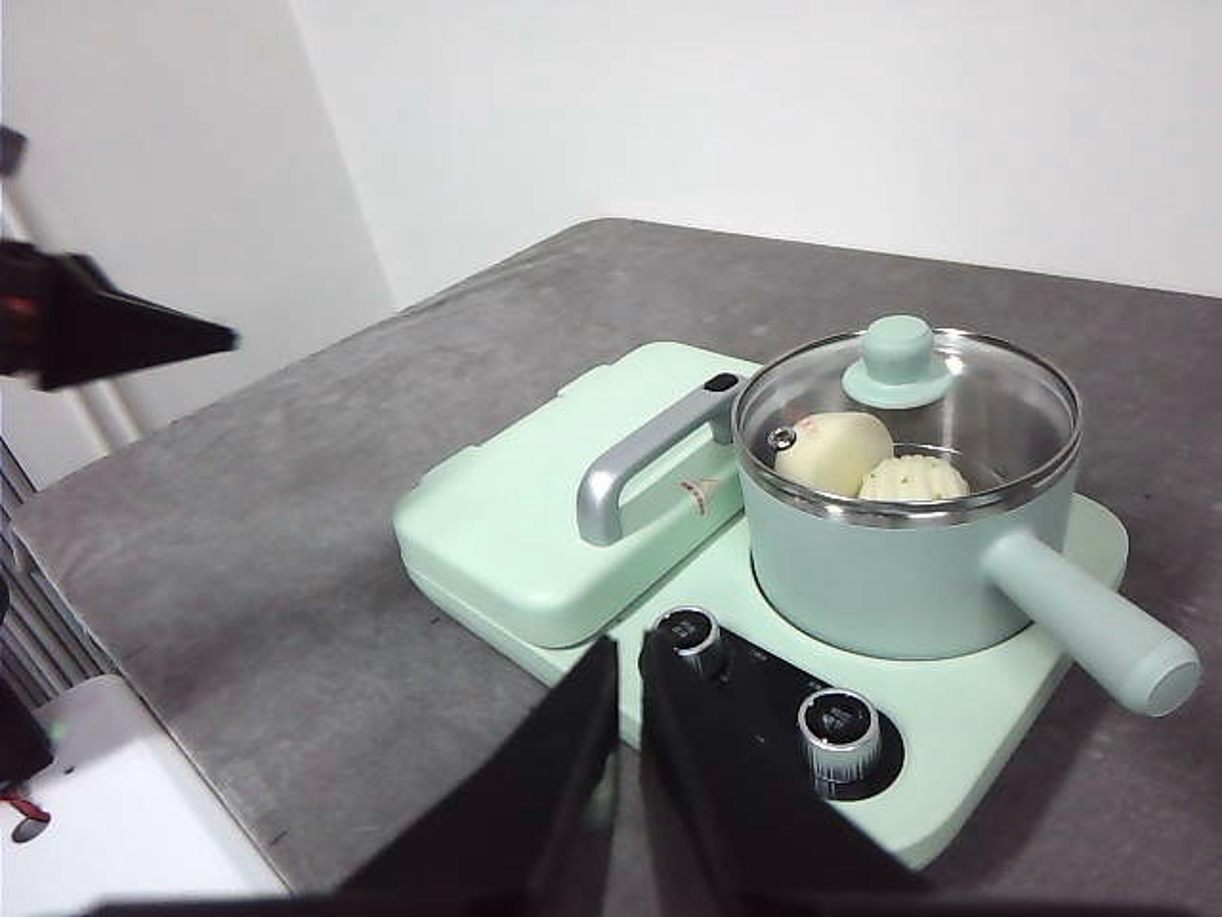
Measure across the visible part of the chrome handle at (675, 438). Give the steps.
True size: about 12.6 cm
Opposite edges: (578, 524), (743, 380)
Size in pixels = sqrt((743 - 578)^2 + (524 - 380)^2) = 219 px
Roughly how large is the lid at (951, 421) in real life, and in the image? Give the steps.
True size: about 15.1 cm
Opposite edges: (734, 421), (1079, 421)
Size in pixels = 1079 - 734 = 345 px
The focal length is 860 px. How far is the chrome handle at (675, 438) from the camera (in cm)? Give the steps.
Depth = focal length * true size / size in pixels = 860 * 12.6 / 219 = 49.5 cm
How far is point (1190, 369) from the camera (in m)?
0.63
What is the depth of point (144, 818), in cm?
47.5
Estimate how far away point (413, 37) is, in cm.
129.6
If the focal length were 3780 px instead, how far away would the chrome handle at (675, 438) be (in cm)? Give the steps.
Depth = focal length * true size / size in pixels = 3780 * 12.6 / 219 = 217.5 cm
